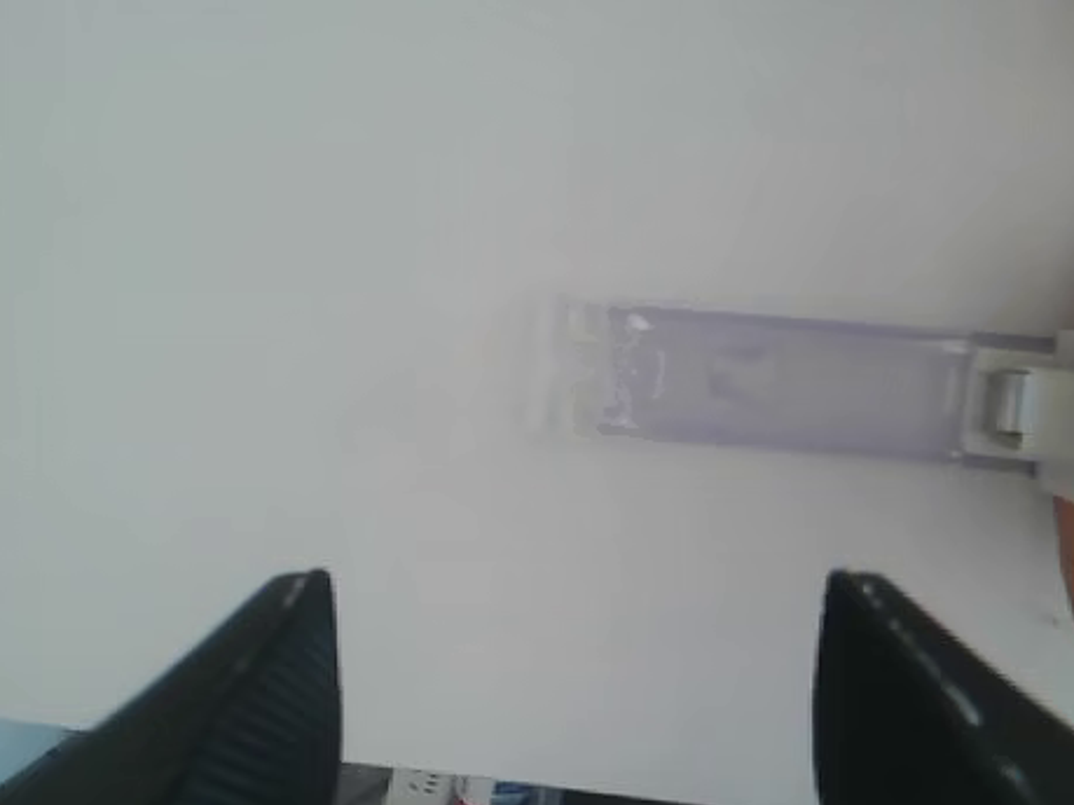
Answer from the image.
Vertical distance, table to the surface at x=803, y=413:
0.0 centimetres.
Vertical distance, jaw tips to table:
17.6 centimetres.
